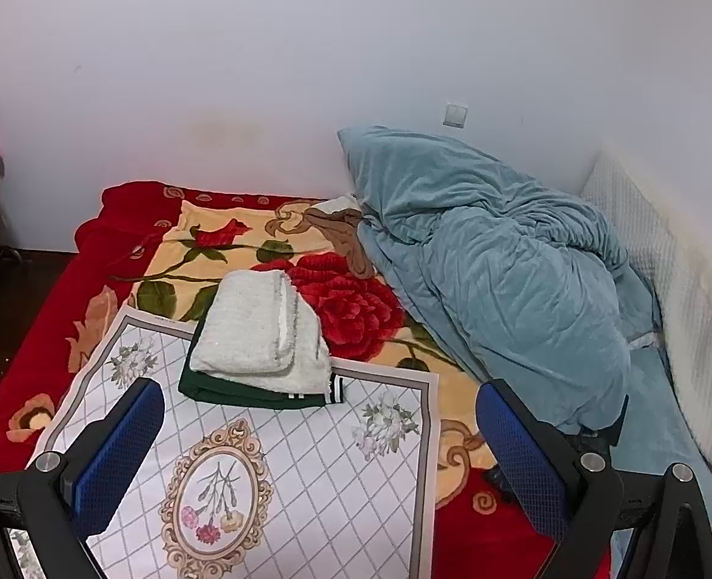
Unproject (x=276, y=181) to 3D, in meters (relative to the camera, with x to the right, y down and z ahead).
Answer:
(-0.303, -0.414, 1.364)

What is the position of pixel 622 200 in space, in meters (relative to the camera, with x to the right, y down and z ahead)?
(1.097, -0.340, 1.205)

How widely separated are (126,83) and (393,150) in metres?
1.001

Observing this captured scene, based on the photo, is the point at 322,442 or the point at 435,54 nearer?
the point at 322,442

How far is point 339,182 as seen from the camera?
1.389 metres

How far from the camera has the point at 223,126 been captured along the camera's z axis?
1.191 metres

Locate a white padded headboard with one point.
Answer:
[698, 335]

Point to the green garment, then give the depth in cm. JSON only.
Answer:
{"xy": [238, 396], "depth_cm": 73.7}

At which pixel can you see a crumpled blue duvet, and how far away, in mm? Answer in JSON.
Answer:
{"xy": [492, 274], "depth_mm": 884}

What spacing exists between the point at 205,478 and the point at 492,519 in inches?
24.49

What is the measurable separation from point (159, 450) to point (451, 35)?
4.764 feet

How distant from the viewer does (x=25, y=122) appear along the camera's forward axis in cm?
100.7

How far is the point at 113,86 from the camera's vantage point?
101.0cm

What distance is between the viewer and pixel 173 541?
1.704ft

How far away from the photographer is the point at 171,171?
4.232 feet

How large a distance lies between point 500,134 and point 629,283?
0.745 metres

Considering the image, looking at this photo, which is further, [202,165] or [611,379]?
[202,165]

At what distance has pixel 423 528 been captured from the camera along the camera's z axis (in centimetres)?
63.9

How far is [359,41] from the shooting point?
1.030 metres

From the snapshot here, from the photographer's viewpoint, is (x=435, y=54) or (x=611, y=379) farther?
(x=435, y=54)
